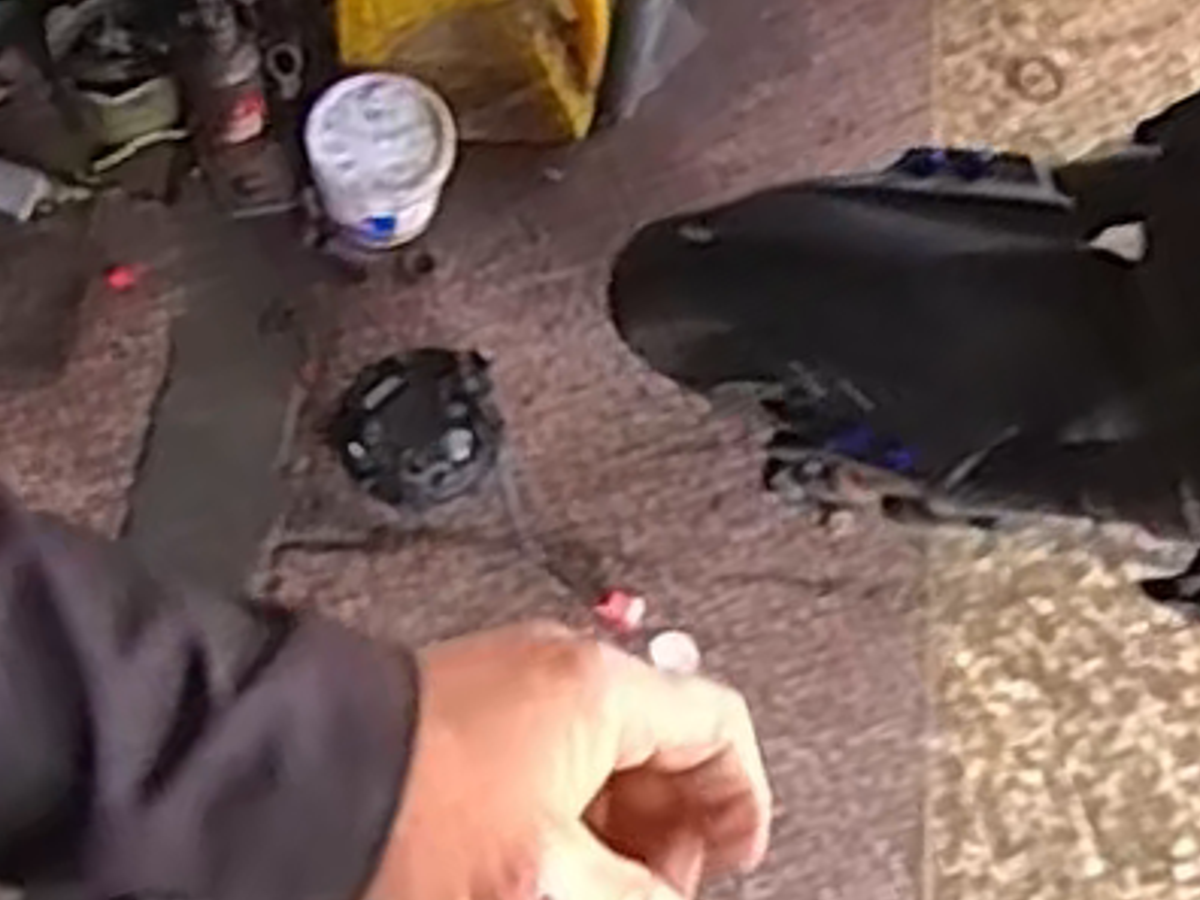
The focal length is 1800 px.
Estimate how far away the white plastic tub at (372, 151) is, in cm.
152.1
